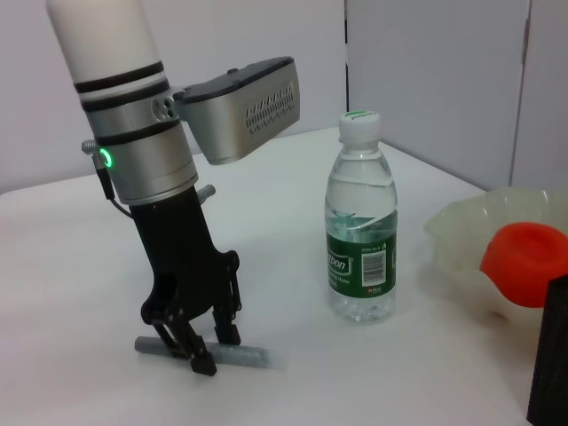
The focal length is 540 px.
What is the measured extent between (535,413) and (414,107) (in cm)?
54.0

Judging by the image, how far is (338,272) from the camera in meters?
0.45

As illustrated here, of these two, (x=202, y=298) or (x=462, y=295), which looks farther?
(x=462, y=295)

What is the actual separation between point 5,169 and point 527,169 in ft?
2.38

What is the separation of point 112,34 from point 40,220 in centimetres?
47.4

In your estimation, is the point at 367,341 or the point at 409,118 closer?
the point at 367,341

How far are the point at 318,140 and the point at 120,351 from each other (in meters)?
0.57

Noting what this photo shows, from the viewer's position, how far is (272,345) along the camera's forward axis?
45.1 cm

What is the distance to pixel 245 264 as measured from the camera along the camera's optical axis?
576 millimetres

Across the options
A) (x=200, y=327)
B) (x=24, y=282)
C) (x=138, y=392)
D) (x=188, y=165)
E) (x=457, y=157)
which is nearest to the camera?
(x=188, y=165)

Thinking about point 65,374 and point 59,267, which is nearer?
point 65,374

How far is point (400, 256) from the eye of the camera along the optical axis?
1.863 ft

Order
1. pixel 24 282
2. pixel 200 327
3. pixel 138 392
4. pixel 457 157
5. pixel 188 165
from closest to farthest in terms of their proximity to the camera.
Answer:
pixel 188 165, pixel 138 392, pixel 200 327, pixel 24 282, pixel 457 157

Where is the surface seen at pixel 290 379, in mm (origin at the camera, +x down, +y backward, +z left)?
(127, -414, 0)

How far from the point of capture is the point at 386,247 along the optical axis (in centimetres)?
43.8

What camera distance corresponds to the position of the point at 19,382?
43.2 centimetres

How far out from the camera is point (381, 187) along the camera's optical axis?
16.57 inches

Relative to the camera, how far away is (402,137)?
0.86 m

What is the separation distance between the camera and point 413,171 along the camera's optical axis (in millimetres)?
781

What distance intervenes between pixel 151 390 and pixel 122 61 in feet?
0.80

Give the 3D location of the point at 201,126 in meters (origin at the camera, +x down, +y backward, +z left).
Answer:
(-0.052, -0.321, 0.053)

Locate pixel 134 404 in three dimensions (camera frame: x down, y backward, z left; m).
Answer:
(0.141, -0.402, 0.115)

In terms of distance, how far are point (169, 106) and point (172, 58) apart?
55.4 centimetres
